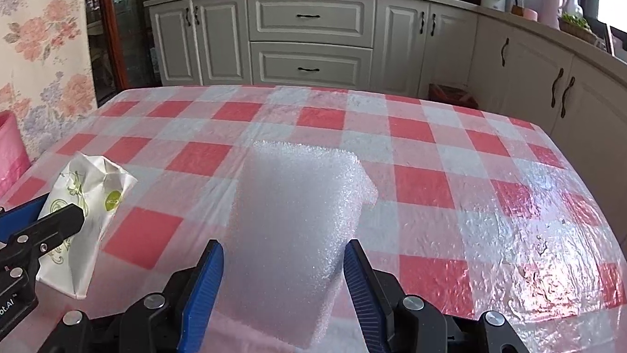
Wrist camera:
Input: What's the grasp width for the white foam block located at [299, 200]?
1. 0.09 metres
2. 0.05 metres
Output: 2
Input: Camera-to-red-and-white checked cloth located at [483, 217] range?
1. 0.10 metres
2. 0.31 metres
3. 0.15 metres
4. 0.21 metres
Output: 4
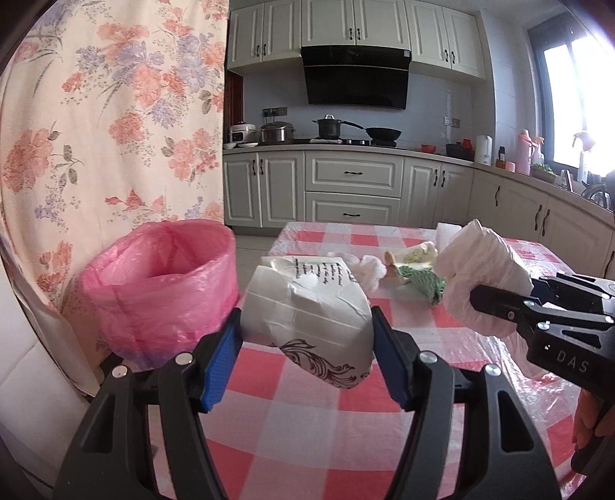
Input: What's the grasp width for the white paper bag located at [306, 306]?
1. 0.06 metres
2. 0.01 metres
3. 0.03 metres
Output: 1
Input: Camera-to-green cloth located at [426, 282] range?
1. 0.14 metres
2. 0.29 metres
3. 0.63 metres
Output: 2
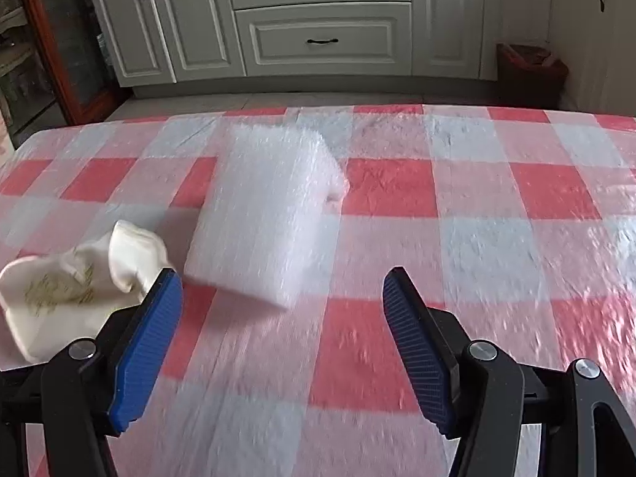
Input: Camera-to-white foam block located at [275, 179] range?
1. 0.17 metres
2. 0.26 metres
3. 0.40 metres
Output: 1
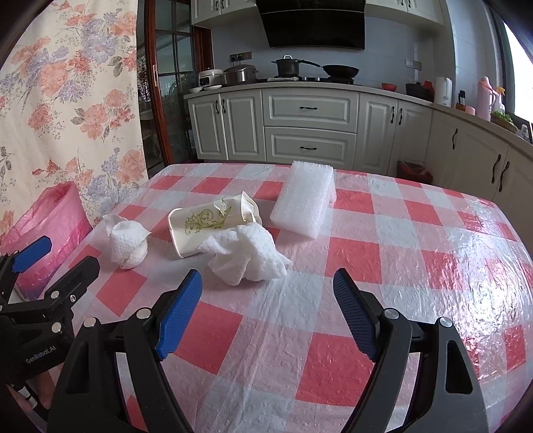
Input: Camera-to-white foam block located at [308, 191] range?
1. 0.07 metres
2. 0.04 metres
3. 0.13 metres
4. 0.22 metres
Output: 4
